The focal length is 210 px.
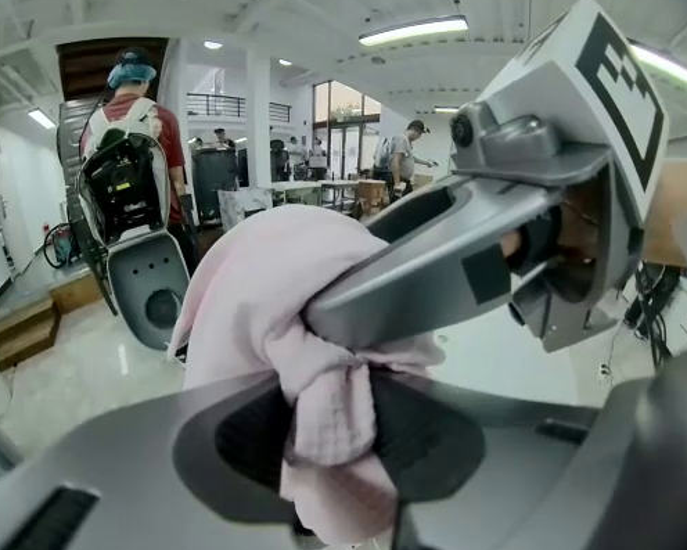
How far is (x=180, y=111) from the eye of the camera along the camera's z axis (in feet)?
4.88

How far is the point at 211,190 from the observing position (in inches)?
87.03

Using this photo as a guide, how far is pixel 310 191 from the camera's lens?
297.3 centimetres

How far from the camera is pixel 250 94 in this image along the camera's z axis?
189.7 cm

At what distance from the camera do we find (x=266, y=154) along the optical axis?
2.31m

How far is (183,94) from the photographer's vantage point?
4.639ft

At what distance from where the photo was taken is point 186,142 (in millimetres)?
1701

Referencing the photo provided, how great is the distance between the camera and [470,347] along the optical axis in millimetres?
1204

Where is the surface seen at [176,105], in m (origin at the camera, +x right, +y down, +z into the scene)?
(-1.791, -1.856, 1.456)

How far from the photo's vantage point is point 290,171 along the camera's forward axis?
9.740 feet

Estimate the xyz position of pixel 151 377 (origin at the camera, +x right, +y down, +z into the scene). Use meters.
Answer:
(-1.124, 0.631, 0.881)
